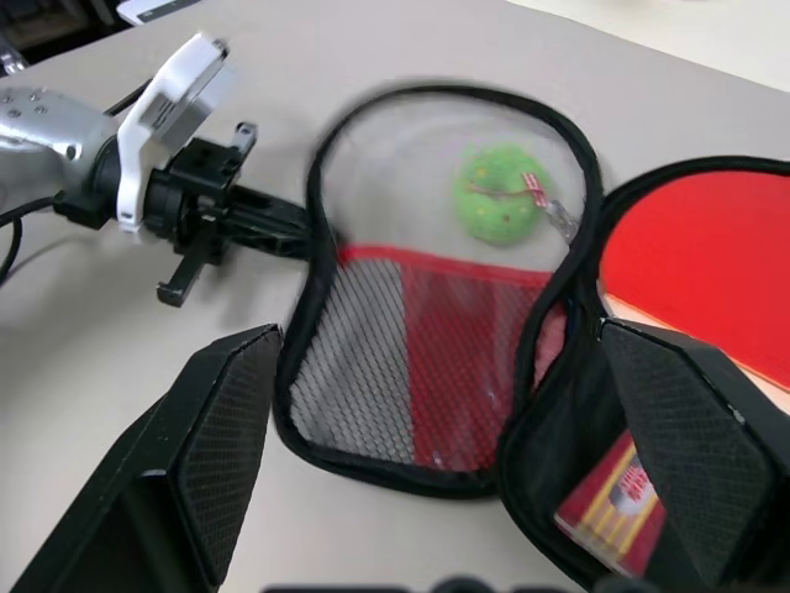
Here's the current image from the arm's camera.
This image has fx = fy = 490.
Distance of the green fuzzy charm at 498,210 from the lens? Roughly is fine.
0.31 metres

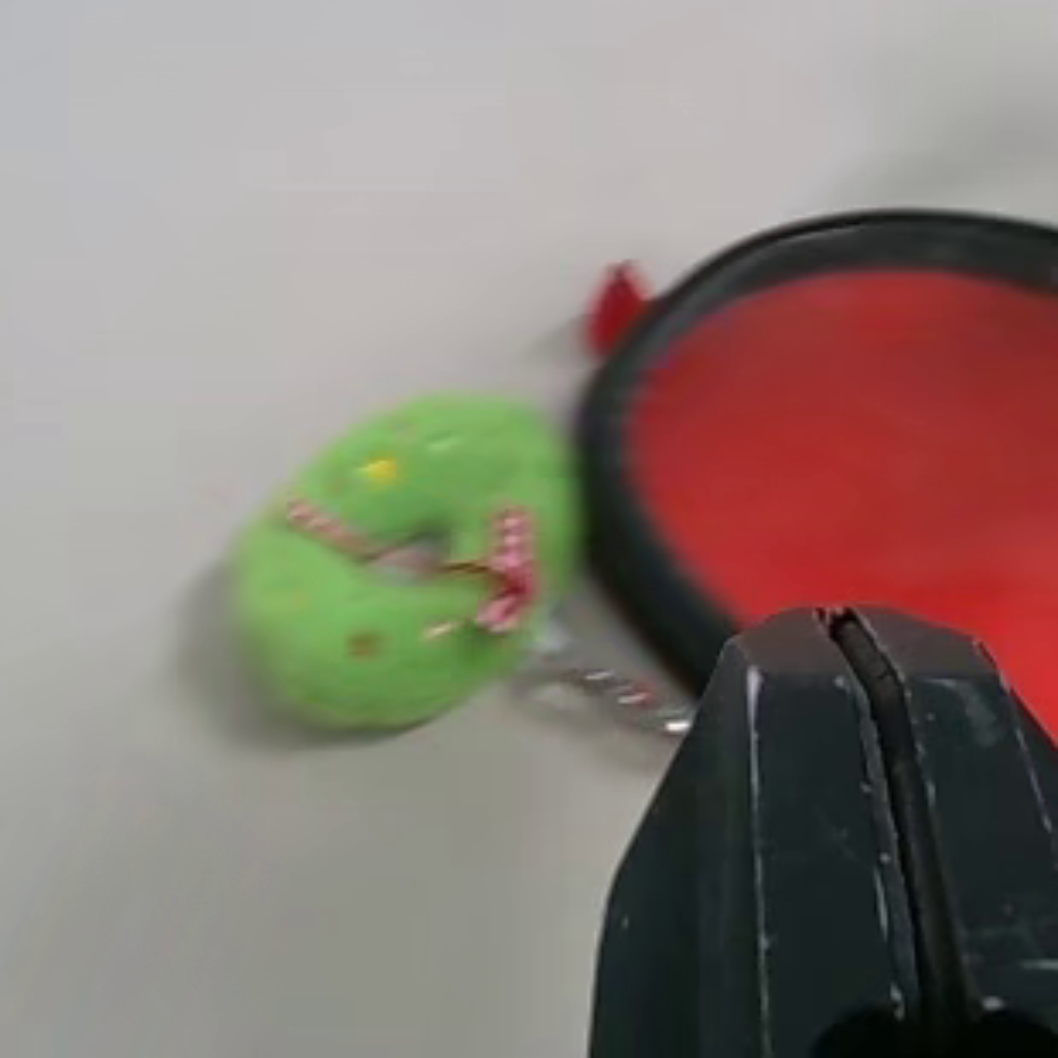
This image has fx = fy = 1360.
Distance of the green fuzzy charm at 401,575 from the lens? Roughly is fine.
0.24 metres

